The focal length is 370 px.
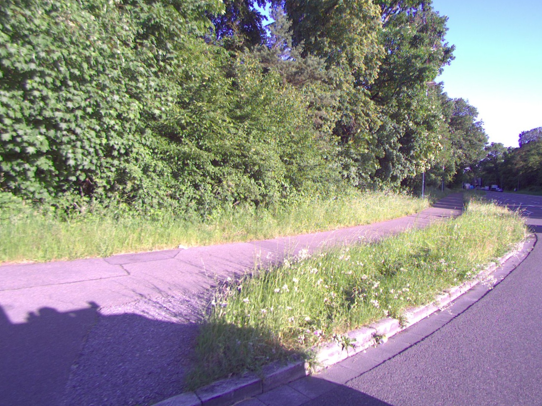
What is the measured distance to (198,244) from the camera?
7.82 meters

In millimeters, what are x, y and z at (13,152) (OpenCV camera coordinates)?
(-5238, -999, 7646)

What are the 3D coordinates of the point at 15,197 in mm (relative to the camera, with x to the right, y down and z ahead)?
(-5356, -128, 7884)

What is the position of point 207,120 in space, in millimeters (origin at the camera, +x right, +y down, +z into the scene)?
(-1773, -2221, 10258)

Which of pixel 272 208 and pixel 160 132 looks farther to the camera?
pixel 272 208

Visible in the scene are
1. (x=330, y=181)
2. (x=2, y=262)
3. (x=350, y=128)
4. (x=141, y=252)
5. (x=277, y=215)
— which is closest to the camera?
(x=2, y=262)

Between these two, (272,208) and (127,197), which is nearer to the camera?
(127,197)

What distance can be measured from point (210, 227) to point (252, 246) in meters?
1.77

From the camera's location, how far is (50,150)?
8.50 meters

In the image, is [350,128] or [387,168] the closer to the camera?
[387,168]

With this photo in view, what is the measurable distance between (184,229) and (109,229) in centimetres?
170

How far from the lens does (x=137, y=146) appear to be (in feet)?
29.9

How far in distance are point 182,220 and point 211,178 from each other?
1.72 metres

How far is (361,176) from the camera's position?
1888 centimetres

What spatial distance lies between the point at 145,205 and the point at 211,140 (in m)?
2.28

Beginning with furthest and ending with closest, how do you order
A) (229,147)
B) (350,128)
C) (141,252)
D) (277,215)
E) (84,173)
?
1. (350,128)
2. (277,215)
3. (229,147)
4. (84,173)
5. (141,252)

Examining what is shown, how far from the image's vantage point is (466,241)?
765cm

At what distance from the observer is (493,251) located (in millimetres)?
7680

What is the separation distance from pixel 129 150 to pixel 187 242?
3443 mm

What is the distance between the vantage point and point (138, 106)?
30.4 feet

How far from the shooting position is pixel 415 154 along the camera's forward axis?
2238cm

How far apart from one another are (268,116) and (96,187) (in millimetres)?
5614

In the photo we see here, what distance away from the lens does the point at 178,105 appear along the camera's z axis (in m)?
9.15
